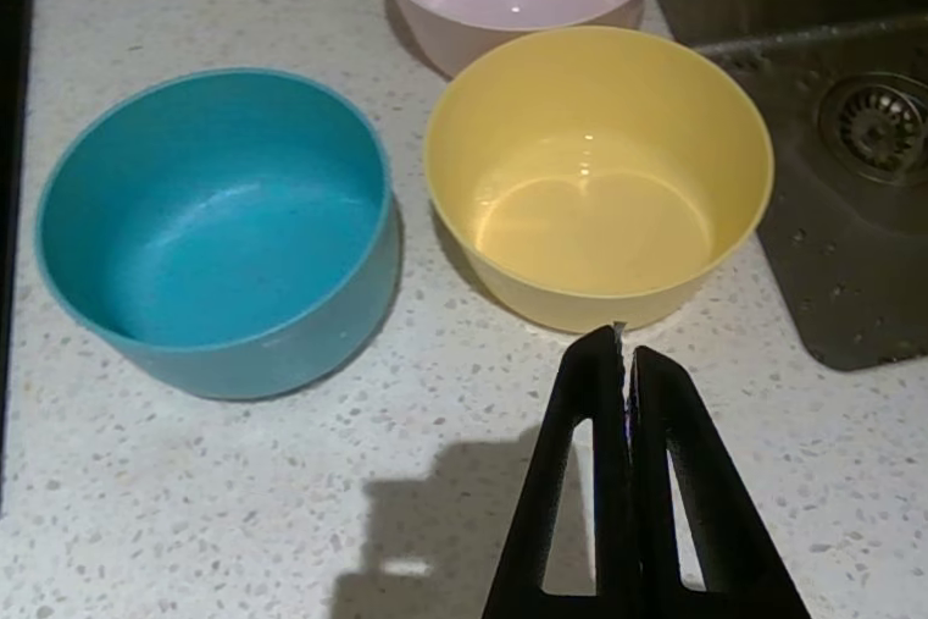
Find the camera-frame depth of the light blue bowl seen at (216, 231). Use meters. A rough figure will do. 0.31 m
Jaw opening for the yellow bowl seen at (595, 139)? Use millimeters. 119 mm
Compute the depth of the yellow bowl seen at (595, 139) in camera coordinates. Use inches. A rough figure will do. 13 in
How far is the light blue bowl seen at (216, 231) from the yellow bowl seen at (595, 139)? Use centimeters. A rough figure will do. 16 cm
